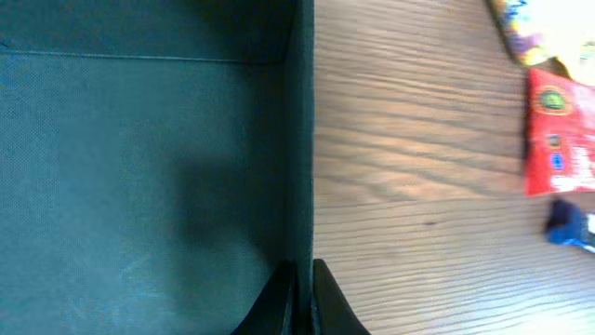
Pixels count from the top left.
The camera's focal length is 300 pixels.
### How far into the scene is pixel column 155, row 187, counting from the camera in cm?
15 centimeters

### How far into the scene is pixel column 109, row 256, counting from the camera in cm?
14 centimeters

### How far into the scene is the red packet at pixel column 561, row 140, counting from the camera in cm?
24 centimeters

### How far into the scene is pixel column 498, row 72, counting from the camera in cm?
27 centimeters

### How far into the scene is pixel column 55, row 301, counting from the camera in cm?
14 centimeters

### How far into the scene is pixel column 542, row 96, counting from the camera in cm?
25 centimeters

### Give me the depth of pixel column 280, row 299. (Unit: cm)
7 centimeters

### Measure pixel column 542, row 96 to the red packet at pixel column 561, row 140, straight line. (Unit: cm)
4 centimeters

